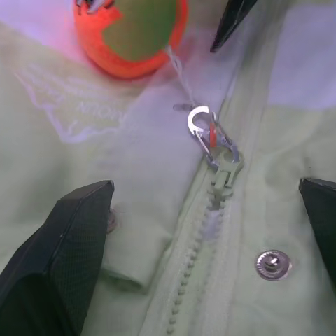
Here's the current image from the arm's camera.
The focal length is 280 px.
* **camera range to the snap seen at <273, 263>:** 89 mm
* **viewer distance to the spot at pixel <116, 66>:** 127 mm
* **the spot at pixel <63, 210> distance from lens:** 73 mm
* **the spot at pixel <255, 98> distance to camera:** 128 mm
